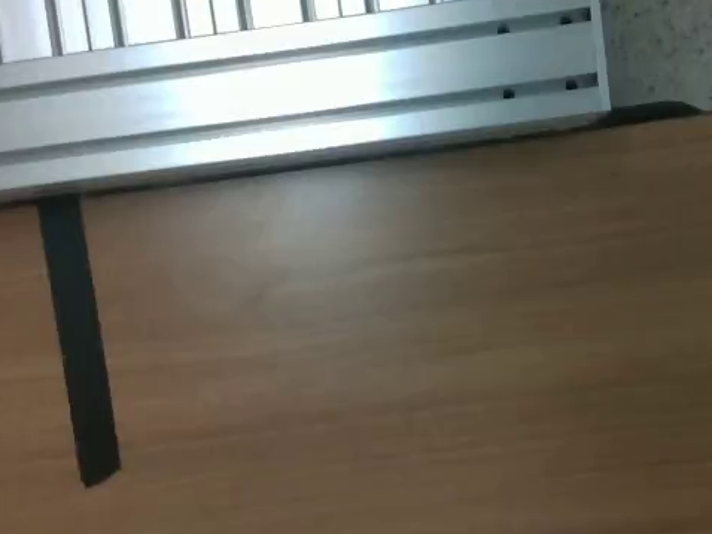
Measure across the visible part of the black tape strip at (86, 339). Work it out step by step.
Actual size ≈ 2.4 cm
Edge pixels: (59, 343), (102, 337)
Size in the image = √((102 − 59)² + (343 − 337)²) = 43 px
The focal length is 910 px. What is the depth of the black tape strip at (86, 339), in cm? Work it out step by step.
Depth = focal length × actual size / size in the image = 910 × 2.4 / 43 = 50.8 cm
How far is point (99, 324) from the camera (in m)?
0.505
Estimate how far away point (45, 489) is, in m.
0.510
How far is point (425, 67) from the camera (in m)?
0.457
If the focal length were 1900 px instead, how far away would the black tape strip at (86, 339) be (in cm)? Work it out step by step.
Depth = focal length × actual size / size in the image = 1900 × 2.4 / 43 = 106.0 cm
